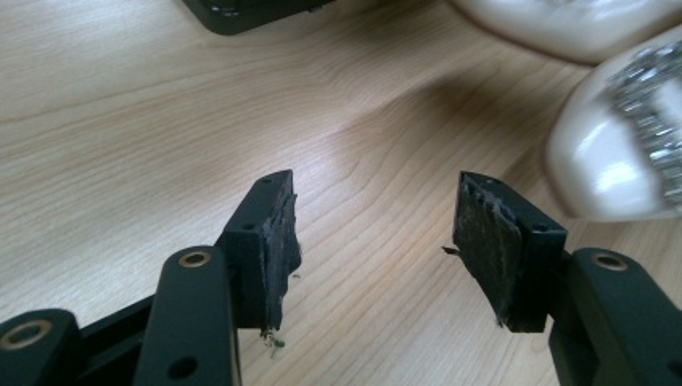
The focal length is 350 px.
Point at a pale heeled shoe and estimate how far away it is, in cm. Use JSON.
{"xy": [615, 145], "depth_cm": 11.7}
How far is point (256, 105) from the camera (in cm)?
17.5
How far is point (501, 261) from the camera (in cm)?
8.1
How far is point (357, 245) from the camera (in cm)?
16.3
